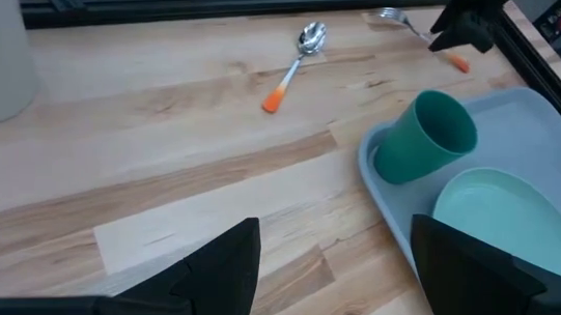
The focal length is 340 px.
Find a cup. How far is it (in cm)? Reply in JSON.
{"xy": [423, 144], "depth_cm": 32.4}
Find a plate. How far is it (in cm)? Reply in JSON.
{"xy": [491, 205], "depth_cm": 44.2}
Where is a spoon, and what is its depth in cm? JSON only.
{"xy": [313, 35], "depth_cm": 46.3}
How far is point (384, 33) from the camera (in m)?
0.552
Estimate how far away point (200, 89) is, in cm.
38.3
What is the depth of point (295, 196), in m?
0.364
